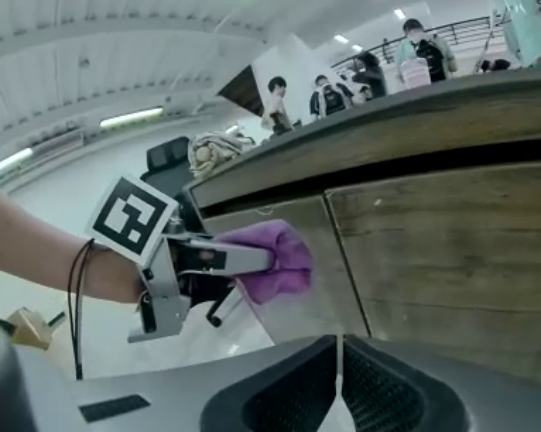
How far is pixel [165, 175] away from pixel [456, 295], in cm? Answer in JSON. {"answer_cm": 170.4}
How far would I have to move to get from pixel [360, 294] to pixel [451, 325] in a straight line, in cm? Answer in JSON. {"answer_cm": 16.0}
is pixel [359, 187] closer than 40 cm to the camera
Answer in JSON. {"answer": true}
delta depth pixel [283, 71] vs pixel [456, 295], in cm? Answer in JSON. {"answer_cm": 301.7}
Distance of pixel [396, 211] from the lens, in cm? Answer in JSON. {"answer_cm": 22.7}
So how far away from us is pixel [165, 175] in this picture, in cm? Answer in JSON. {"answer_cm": 153.5}
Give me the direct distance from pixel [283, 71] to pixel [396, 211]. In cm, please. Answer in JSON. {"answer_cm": 380.2}
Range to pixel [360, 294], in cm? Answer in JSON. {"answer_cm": 32.5}
